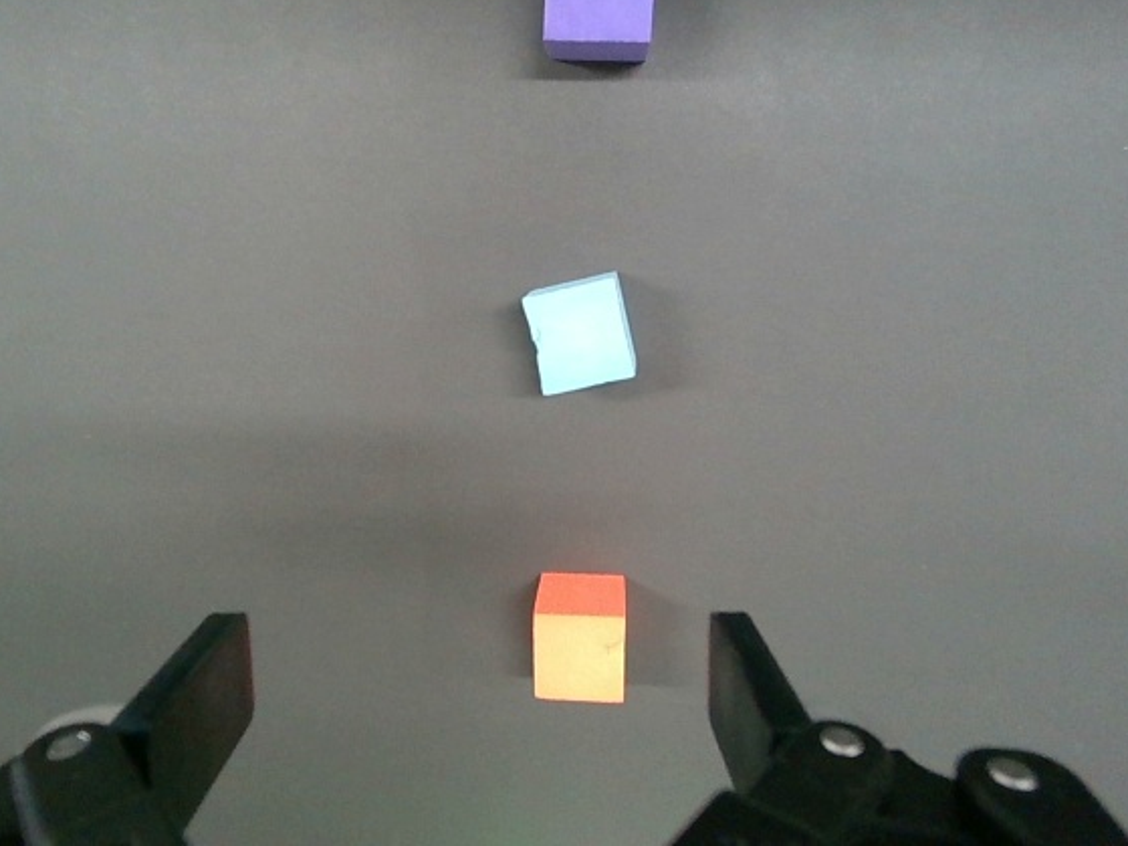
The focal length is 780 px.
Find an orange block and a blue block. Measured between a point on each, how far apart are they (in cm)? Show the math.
Orange block: pixel (580, 608), depth ≈ 51.9 cm
Blue block: pixel (580, 330), depth ≈ 46.2 cm
Difference across the image ≈ 18.3 cm
Depth difference = 51.9 - 46.2 = 5.7 cm
Distance = √(difference across the image² + depth difference²) = √(18.3² + 5.7²) = 19.2 cm
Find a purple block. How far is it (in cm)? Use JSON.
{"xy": [598, 19], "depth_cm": 44.0}
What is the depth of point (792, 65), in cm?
48.5
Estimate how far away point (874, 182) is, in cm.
49.3
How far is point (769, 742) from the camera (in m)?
0.113
